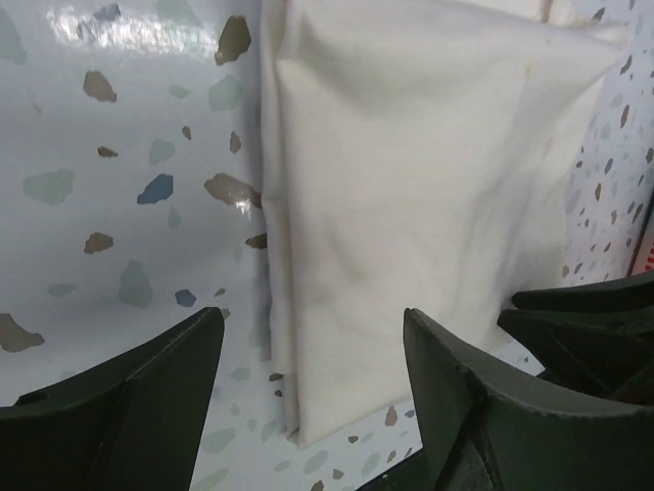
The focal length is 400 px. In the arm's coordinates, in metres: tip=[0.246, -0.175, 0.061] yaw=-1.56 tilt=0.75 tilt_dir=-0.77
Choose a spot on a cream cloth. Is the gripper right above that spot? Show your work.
Cream cloth: at (423, 122)
Going straight down, the gripper lands at: (253, 268)
Gap right in the picture ≈ 0.081 m
Gap up in the picture ≈ 0.067 m
Picture right, in the arm's axes = (cos(yaw), sin(yaw)) = (cos(-1.56), sin(-1.56)) = (0.011, -1.000)
Picture up, in the arm's axes = (-sin(yaw), cos(yaw)) = (1.000, 0.011)
Move = gap right * picture right + gap up * picture up = 0.081 * (0.011, -1.000) + 0.067 * (1.000, 0.011) = (0.068, -0.080) m
Goal = tip + move = (0.246, -0.175) + (0.068, -0.080) = (0.314, -0.255) m
Distance to move = sqrt(0.068^2 + (-0.080)^2) = 0.105 m
Lined up (within 0.02 m)? 0.105 >= 0.02, so no
